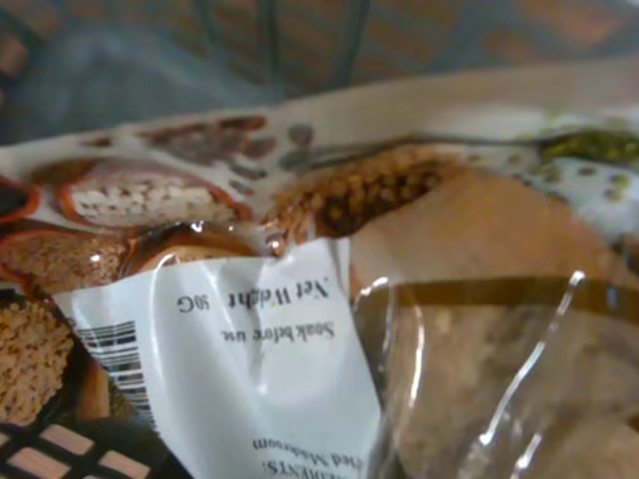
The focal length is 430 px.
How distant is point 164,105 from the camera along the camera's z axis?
27.1 centimetres

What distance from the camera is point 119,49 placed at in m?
0.269

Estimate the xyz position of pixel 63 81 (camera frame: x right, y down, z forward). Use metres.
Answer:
(-0.162, -0.100, 0.273)

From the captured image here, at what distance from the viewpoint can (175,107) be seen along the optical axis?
27.1 cm

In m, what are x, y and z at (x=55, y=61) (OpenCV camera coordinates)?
(-0.162, -0.109, 0.264)

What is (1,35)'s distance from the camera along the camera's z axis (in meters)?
0.235

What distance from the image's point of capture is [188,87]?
271mm

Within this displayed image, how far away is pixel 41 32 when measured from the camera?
0.249 meters

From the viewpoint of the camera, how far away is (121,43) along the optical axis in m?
0.267

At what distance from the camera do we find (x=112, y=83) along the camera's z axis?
0.273 meters

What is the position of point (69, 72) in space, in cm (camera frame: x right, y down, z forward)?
(-15.8, -10.6, 27.2)

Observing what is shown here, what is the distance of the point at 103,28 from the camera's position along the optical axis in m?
0.263
